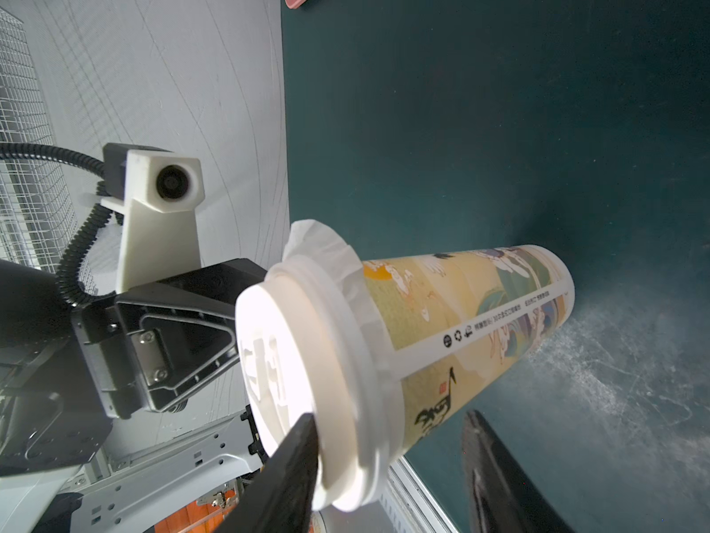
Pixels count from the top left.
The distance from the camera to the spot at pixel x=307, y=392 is 8.9cm.
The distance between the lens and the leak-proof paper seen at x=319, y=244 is 10.9cm.
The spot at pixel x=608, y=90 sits 15.8cm from the camera.
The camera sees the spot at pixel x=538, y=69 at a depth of 18.9cm.
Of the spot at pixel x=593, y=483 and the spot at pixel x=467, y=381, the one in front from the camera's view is the spot at pixel x=467, y=381.
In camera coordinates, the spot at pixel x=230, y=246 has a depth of 64.7cm.
